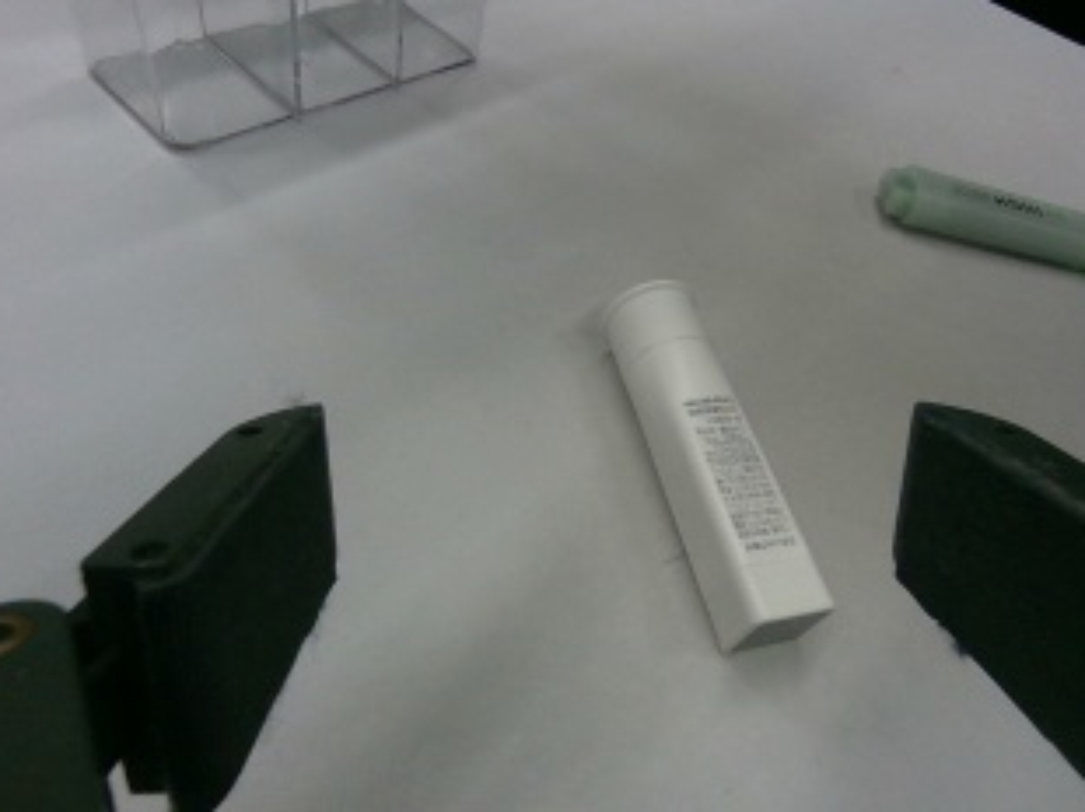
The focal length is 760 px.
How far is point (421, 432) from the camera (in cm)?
18.3
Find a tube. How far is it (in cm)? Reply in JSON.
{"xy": [715, 467], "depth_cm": 16.6}
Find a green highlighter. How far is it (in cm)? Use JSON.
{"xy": [1044, 229], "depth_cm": 27.6}
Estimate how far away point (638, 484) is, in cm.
18.5
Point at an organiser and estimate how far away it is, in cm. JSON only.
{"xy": [278, 43], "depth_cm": 22.9}
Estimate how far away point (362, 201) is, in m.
0.233
